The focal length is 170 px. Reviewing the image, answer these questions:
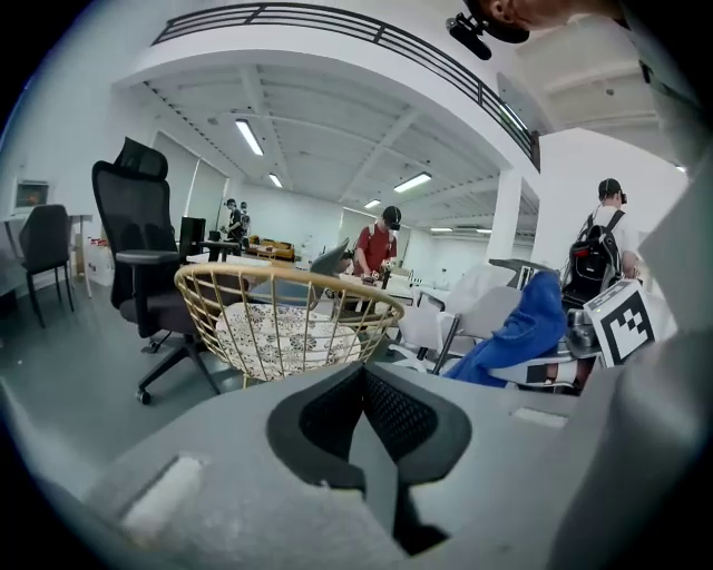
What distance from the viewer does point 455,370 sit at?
195mm

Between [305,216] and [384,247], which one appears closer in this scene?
[384,247]

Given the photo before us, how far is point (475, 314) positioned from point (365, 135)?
2874 mm

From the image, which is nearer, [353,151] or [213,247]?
[213,247]

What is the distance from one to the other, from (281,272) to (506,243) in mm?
2466

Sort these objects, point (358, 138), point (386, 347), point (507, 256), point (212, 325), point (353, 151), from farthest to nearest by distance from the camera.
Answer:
1. point (353, 151)
2. point (358, 138)
3. point (507, 256)
4. point (386, 347)
5. point (212, 325)

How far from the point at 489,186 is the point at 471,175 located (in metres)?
0.371

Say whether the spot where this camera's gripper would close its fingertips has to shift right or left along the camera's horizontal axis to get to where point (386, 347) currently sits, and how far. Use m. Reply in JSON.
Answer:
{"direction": "right", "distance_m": 0.212}

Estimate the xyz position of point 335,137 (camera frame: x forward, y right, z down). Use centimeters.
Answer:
(229.6, -37.8, -244.6)

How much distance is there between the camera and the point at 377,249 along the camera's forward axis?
1.776 m

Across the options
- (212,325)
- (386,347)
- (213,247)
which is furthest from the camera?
(386,347)

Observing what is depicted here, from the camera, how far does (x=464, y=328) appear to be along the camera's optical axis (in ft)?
2.192

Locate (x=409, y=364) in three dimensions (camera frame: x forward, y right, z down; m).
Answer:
(1.047, 0.343, 0.550)

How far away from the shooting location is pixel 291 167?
3736 millimetres

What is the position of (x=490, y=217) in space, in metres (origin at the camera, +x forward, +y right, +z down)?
(3.723, 3.582, -1.781)

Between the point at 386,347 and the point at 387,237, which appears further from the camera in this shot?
the point at 387,237

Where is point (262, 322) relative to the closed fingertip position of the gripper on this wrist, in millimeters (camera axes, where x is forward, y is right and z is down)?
(413, -336, 81)

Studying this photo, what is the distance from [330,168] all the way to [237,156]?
8.138 ft

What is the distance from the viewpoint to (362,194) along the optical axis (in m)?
4.667

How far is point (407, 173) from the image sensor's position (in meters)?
3.036

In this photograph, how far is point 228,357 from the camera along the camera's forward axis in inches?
10.84

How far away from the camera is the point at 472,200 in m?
3.255

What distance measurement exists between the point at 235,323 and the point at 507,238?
2.605 meters

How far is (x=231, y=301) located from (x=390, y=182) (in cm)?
414.7

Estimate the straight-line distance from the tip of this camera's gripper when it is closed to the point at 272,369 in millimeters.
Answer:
323

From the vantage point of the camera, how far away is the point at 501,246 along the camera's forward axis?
169.0 cm

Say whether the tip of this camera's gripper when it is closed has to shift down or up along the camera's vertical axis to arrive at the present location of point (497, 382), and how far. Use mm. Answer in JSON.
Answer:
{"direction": "down", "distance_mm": 67}
